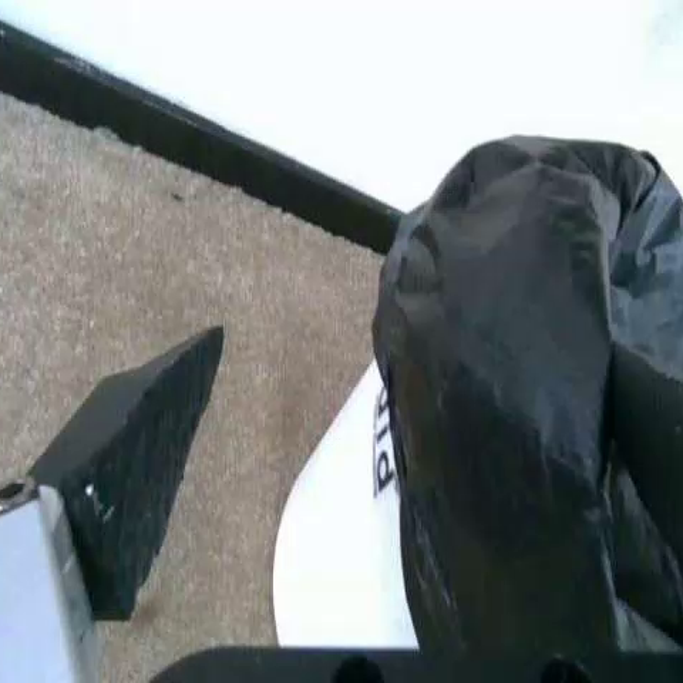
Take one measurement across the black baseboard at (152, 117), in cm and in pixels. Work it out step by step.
Real size ≈ 4.3 cm
Opposite edges: (141, 145), (161, 98)
Apparent size = √((161 − 141)² + (145 − 98)²) = 51 px
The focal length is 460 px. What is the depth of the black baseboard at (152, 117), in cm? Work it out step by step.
Distance from the camera = focal length × real size ÷ apparent size = 460 × 4.3 ÷ 51 = 38.8 cm
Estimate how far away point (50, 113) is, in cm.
40.1
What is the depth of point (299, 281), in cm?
47.4
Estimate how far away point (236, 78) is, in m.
0.39
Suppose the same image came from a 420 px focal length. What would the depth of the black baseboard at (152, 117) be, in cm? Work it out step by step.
Distance from the camera = focal length × real size ÷ apparent size = 420 × 4.3 ÷ 51 = 35.4 cm
